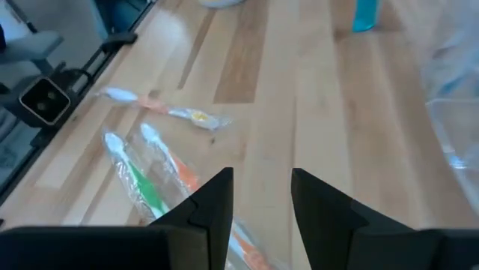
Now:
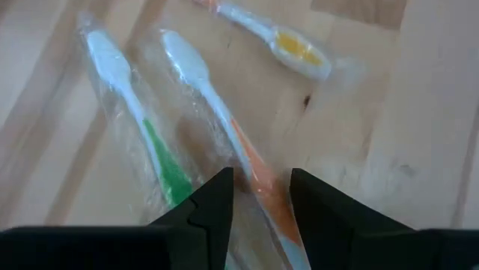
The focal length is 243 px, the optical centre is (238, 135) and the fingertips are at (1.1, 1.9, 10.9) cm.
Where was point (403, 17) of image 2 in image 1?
[255, 96]
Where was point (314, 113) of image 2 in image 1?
[217, 144]
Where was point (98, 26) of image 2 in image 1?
[112, 131]
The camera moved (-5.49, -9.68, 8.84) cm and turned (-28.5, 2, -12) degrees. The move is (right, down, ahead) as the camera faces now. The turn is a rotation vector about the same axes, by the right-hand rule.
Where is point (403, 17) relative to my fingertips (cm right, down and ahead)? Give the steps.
Match in image 1: (255, 96)
Lens distortion: small
With the camera's turn undone = (255, 96) rotated by (28.5, -2, 12) degrees = (274, -46)
Parallax in x = 274 - 403 = -129 px
Pixels from centre = 274 - 238 = 36 px
Depth = (focal length × move right - pixels from centre × move ahead) / parallax = (243 × (-5.49) - 36 × 8.84) / (-129) = (-1334.07 - 318.24) / (-129) = -1652.31 / (-129) = 12.8 cm
Right of the camera = (x - centre x) × depth / focal length = (403 - 238) × 12.8 / 243 = 8.7 cm
Down from the camera = (y - centre y) × depth / focal length = (17 - 135) × 12.8 / 243 = -6.2 cm
From the fingertips = (right, down, depth) - fingertips = (8.7, -6.2, 12.8) - (1.1, 1.9, 10.9) = (7.6, -8.1, 1.9) cm
If I closed now, would that point be between the fingertips? no
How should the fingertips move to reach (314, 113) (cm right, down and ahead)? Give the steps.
Match in image 1: (217, 144)
Lens distortion: small
With the camera's turn undone = (217, 144) rotated by (28.5, -2, 12) degrees = (218, 9)
Parallax in y = 9 - 113 = -104 px
Pixels from centre = 9 - 135 = -126 px
Depth = (focal length × move down - pixels from centre × move ahead) / parallax = (243 × (-9.68) - (-126) × 8.84) / (-104) = (-2352.24 - (-1113.84)) / (-104) = -1238.4 / (-104) = 11.9 cm
Right of the camera = (x - centre x) × depth / focal length = (314 - 238) × 11.9 / 243 = 3.7 cm
Down from the camera = (y - centre y) × depth / focal length = (113 - 135) × 11.9 / 243 = -1.1 cm
From the fingertips = (right, down, depth) - fingertips = (3.7, -1.1, 11.9) - (1.1, 1.9, 10.9) = (2.6, -3.0, 1.0) cm
If I closed now, would that point be between the fingertips? no
